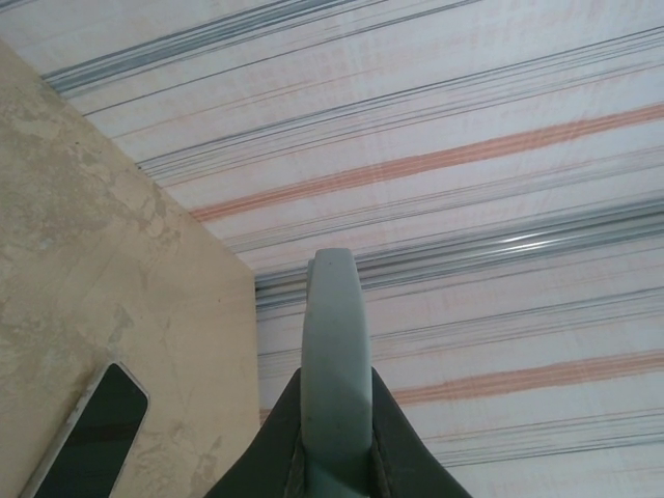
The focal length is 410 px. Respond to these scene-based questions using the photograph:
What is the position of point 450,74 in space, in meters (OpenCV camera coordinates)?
(0.132, -0.186, 0.433)

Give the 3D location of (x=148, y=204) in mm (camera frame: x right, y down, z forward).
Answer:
(-225, -52, 507)

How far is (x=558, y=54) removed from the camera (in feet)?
1.396

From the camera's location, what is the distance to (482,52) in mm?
412

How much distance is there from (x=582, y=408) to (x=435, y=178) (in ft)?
1.530

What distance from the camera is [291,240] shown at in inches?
28.66

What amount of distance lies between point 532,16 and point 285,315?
2.169 ft

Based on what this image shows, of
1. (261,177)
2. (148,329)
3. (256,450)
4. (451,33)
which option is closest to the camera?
(256,450)

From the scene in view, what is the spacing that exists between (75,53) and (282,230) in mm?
397

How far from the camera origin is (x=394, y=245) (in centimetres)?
79.6

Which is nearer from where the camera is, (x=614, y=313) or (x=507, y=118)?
(x=507, y=118)

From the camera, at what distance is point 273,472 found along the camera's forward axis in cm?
6.0

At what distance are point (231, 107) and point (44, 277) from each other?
0.805 ft

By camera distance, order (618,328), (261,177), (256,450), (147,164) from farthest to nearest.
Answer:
(618,328) → (261,177) → (147,164) → (256,450)

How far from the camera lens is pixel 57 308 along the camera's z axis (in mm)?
341

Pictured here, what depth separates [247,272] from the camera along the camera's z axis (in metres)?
0.794

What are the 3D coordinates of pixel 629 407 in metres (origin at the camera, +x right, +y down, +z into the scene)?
(0.499, 0.266, 0.662)

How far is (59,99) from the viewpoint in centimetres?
39.2

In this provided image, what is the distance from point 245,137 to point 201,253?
0.221m

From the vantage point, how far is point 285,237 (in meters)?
0.718

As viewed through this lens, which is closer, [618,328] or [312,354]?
[312,354]

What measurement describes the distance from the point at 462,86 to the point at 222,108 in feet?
0.875

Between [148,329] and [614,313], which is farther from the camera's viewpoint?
[614,313]
